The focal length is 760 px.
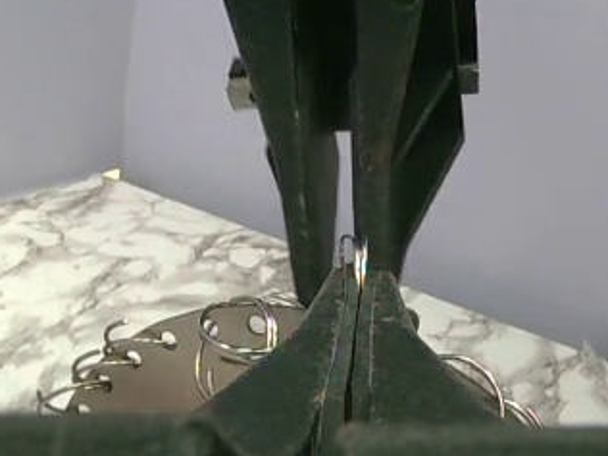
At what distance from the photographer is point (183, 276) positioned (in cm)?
80.7

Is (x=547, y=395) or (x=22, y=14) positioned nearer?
(x=547, y=395)

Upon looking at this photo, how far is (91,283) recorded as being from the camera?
760 millimetres

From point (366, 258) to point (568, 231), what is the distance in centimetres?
70.0

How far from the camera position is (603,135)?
30.15 inches

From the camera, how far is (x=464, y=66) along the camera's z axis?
0.719ft

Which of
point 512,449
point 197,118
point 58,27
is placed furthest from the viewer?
point 197,118

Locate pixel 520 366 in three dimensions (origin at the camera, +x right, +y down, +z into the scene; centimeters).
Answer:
(21.4, 13.7, 73.3)

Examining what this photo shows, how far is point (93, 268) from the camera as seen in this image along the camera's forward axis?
791 millimetres

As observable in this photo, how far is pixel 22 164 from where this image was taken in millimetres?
933

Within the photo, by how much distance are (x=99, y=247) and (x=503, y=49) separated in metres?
0.48

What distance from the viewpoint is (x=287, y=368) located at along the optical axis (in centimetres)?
9.7

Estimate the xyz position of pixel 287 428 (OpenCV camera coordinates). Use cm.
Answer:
(-0.1, 2.0, 7.7)

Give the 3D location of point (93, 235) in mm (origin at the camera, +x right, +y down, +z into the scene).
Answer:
(-229, 8, 863)

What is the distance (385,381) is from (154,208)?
0.89m

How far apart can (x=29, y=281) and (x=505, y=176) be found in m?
0.50

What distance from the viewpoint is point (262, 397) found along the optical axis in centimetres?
8.8

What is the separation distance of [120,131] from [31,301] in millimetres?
402

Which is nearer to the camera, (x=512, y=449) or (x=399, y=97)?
(x=512, y=449)

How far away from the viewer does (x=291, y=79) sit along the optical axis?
17.9 centimetres

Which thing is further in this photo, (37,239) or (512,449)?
(37,239)

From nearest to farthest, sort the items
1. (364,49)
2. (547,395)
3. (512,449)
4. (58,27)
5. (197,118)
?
(512,449)
(364,49)
(547,395)
(58,27)
(197,118)

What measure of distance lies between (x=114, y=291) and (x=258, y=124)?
1.018ft
